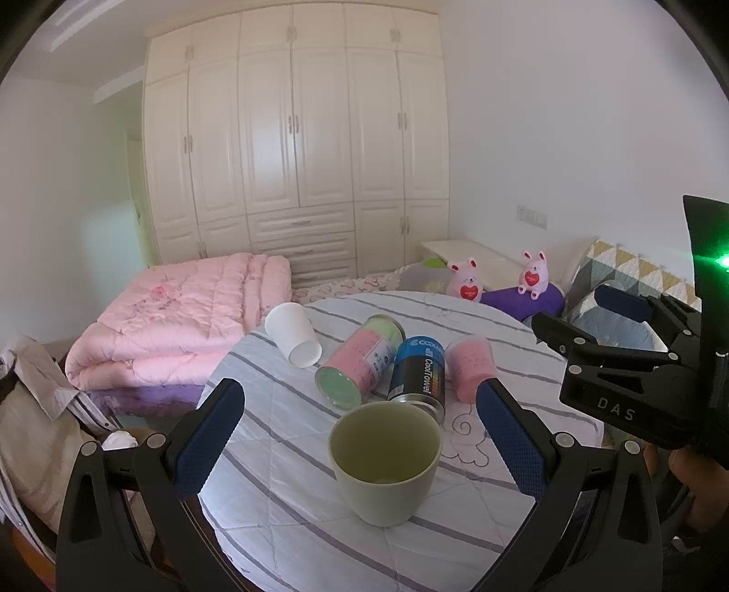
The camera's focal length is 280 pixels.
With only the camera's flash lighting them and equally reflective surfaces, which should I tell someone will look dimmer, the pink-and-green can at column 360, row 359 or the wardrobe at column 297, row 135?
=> the wardrobe
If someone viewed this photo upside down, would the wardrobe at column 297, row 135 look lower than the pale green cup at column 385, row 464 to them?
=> yes
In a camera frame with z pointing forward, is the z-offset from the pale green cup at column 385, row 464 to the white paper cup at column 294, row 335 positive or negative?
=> positive
